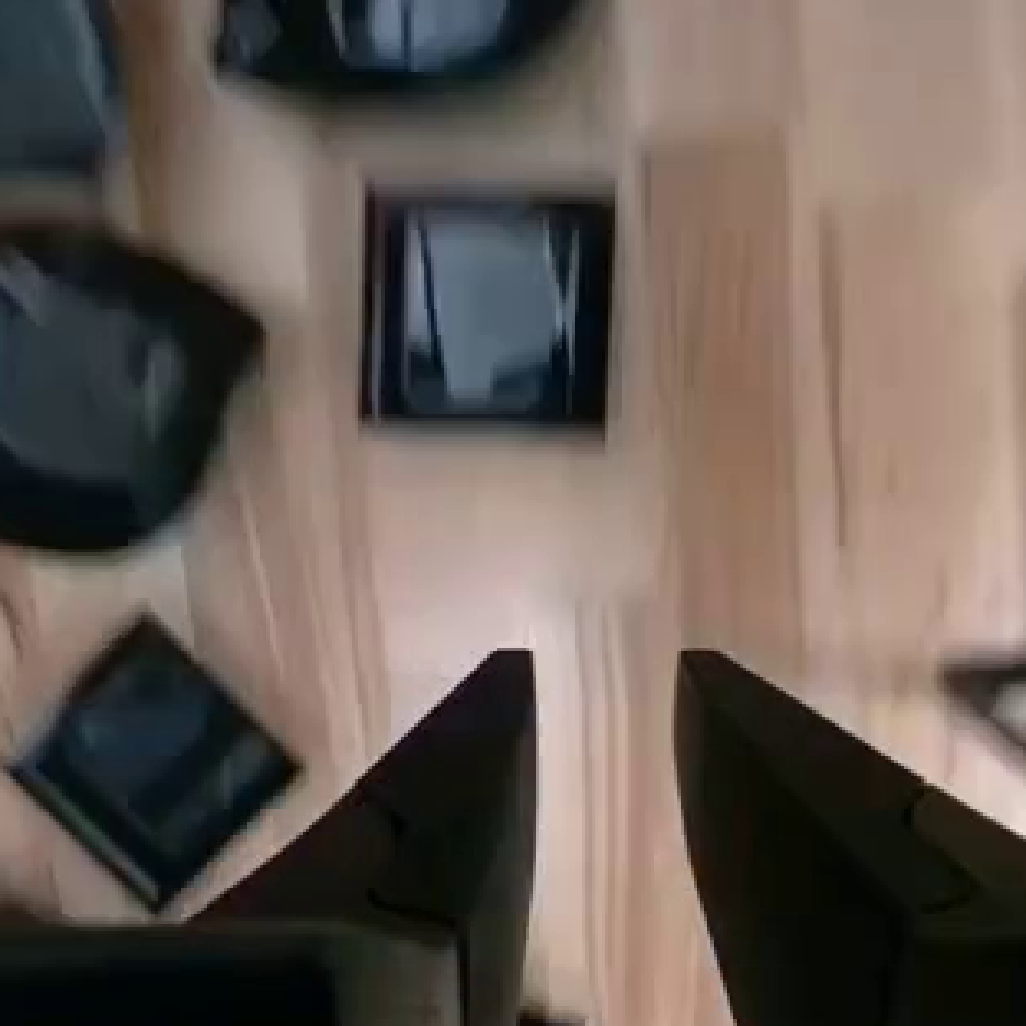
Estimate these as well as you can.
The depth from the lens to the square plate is 11in.
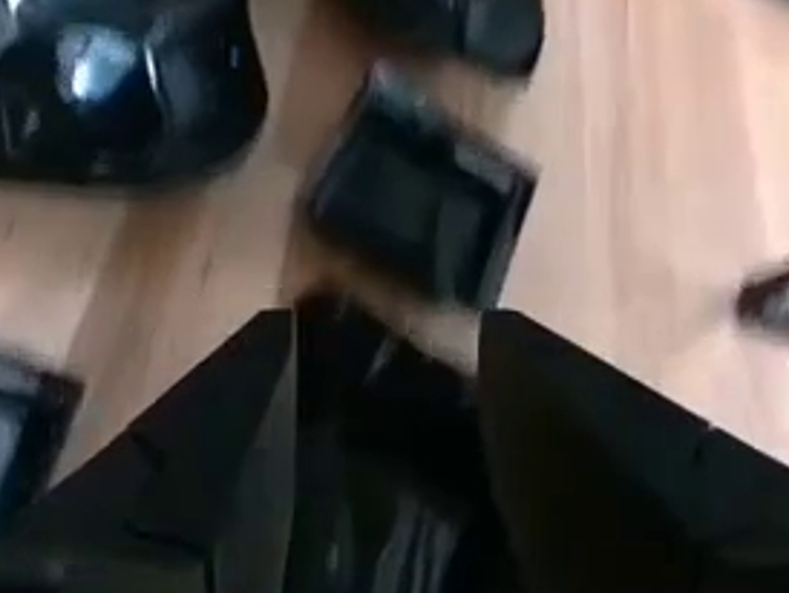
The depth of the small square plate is 11in.
